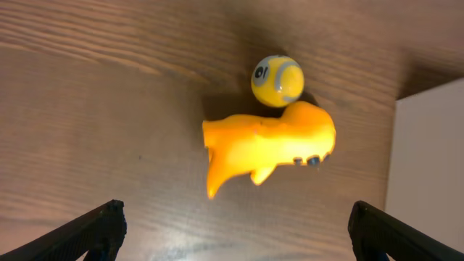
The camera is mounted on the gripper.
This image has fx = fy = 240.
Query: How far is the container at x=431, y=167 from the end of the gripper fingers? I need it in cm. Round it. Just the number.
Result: 24
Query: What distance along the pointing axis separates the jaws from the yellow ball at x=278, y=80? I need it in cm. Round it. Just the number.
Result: 17
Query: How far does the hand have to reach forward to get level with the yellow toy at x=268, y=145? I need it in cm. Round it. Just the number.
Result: 12
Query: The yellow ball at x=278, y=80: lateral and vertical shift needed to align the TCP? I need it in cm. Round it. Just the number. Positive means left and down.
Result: -4, -1
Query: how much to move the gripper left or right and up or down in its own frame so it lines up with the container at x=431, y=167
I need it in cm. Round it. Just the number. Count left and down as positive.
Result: -20, 6
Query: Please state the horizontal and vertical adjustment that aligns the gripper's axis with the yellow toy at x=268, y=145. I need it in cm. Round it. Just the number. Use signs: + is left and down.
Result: -3, 4
